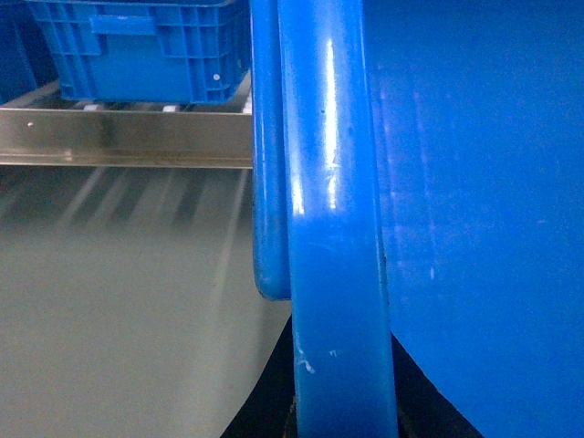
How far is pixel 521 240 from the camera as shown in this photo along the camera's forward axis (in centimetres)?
22.2

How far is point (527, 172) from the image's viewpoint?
23.4 cm

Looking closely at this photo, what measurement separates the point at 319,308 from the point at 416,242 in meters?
0.171

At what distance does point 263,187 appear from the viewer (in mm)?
76

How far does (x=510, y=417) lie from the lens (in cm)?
20.4

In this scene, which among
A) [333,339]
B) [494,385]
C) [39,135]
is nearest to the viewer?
[333,339]

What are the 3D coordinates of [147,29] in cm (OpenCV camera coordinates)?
(-24.8, -32.0, 59.0)

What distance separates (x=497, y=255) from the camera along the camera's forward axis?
217mm

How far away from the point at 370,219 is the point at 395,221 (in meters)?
0.167

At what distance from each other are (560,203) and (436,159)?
8.8 centimetres

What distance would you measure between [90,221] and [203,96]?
513 millimetres

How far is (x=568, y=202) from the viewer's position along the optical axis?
238 millimetres

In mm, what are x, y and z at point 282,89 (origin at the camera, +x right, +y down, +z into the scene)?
(-4, -28, 75)

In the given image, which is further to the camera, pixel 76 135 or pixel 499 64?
pixel 76 135

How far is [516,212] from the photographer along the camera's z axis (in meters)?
0.227

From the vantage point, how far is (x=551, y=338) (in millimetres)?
213

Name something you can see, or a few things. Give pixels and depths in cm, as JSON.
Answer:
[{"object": "ribbed blue crate", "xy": [151, 50], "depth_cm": 62.8}]

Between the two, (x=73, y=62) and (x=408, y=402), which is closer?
(x=408, y=402)
